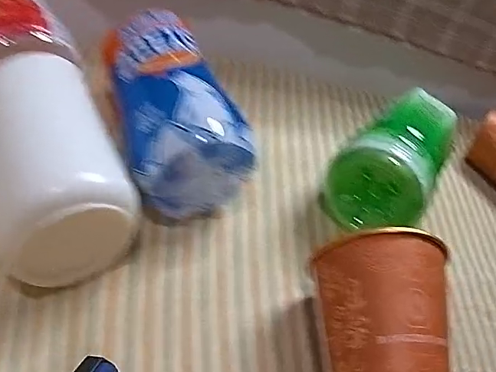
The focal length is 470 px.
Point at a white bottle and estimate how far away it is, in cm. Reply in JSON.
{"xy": [60, 198], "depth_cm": 16.9}
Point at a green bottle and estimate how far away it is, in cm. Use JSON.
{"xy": [379, 184], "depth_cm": 27.4}
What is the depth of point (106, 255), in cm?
21.1
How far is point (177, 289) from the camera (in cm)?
23.4
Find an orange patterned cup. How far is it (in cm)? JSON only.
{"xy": [379, 281], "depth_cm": 20.4}
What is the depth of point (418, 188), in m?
0.265
